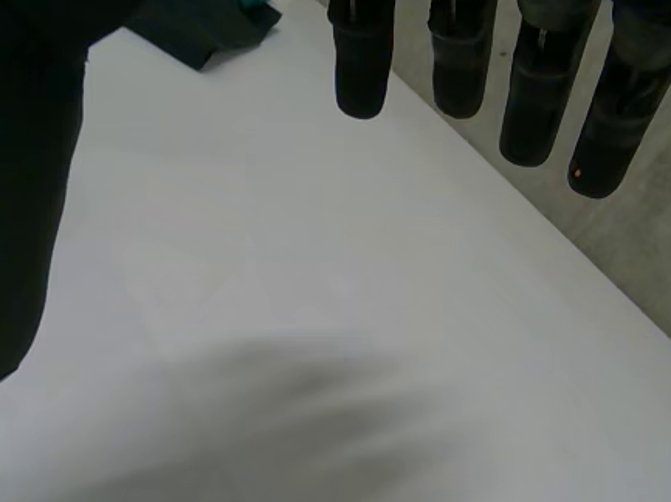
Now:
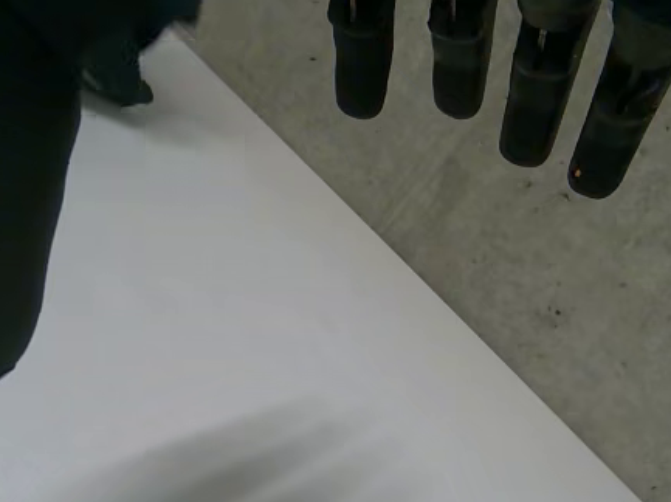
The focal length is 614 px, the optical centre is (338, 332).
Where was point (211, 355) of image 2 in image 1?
[441, 363]
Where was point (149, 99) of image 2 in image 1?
hidden
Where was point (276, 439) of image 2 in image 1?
[516, 460]
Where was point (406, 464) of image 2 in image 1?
[647, 498]
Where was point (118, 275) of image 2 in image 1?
[345, 273]
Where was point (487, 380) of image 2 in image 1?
out of view
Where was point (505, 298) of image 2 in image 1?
out of view
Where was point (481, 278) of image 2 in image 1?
out of view
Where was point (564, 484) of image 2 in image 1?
out of view
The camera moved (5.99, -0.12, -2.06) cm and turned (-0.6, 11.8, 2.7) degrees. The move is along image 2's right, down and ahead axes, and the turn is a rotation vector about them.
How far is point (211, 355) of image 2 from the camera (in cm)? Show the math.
Match in image 1: (441, 363)
Lens distortion: small
Without the rotation = (441, 363) rotated by (0.6, -11.8, -2.7) degrees = (315, 354)
Shift in x = 315 - 211 = 104 px
Pixels from centre = 315 - 338 = -23 px
Depth = (focal length * move right - pixels from centre * move ahead) / shift = (614 * 5.99 - (-23) * (-2.06)) / 104 = (3677.86 - 47.38) / 104 = 3630.48 / 104 = 34.9 cm
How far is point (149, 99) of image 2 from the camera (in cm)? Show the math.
Match in image 1: hidden, so can't triangulate
Depth ~ 57.2 cm
